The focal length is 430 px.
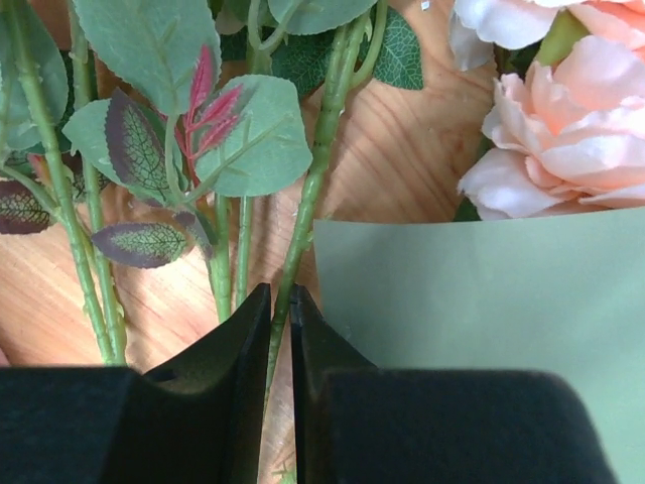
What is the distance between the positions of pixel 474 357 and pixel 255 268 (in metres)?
0.079

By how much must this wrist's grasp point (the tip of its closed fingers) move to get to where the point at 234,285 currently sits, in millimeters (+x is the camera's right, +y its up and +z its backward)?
(-17, 3, -2)

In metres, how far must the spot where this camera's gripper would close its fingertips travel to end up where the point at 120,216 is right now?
0.064

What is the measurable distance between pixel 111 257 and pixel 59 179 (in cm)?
2.8

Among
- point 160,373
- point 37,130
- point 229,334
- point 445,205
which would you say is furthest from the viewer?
point 445,205

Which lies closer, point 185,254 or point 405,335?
point 405,335

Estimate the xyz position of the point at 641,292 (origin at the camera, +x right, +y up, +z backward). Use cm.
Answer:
(6.6, -1.0, -9.2)

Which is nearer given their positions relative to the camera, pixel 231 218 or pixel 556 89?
pixel 556 89

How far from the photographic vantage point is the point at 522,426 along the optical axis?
0.032m

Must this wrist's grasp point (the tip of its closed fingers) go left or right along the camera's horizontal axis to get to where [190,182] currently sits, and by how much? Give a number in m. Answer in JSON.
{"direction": "left", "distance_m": 0.022}

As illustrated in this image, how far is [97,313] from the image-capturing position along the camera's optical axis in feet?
0.487

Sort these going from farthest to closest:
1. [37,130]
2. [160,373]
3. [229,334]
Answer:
[37,130] → [229,334] → [160,373]

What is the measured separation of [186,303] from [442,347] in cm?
9.4

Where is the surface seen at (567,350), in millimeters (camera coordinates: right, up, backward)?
(54, -24, -99)

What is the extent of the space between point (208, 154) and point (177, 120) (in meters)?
0.011

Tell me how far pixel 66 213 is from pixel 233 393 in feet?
0.348

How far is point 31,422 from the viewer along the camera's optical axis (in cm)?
3.0

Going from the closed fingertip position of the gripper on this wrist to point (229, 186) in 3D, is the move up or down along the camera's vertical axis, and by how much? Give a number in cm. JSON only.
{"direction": "up", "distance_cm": 3.4}

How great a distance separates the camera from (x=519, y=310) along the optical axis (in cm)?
9.7

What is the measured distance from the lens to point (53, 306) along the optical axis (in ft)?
0.520

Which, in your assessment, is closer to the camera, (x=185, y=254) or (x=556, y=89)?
(x=556, y=89)

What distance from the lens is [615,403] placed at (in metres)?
0.103

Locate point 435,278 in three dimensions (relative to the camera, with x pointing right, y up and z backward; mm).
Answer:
(25, -8, -99)

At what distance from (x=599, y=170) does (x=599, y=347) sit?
0.130 feet

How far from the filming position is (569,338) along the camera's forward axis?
98mm

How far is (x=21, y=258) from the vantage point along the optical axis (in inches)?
6.11

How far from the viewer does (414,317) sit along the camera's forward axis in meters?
0.103
